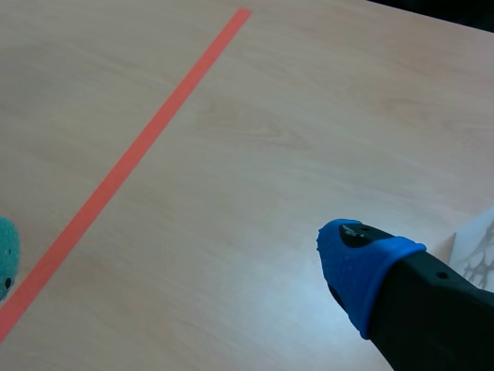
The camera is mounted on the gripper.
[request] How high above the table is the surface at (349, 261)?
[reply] Its height is 22.9cm.
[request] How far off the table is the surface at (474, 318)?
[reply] It's 25.6cm up.
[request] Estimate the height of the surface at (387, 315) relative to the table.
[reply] It's 23.2cm up.
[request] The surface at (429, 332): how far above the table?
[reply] It's 24.4cm up.
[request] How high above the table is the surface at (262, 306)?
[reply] Its height is 0.0cm.
